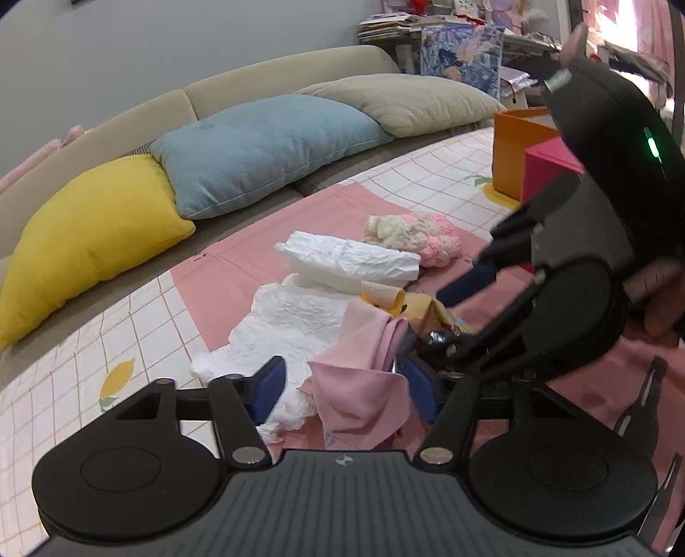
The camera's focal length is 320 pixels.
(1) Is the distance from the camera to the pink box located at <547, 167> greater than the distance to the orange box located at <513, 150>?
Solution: No.
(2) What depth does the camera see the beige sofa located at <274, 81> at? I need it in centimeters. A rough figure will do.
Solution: I'd say 103 cm.
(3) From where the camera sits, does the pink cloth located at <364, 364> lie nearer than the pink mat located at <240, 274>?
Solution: Yes.
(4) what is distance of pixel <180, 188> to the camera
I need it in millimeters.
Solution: I'd say 426 mm.
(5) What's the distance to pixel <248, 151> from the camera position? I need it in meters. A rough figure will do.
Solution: About 0.46 m.
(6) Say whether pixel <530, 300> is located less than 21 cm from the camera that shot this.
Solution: Yes.
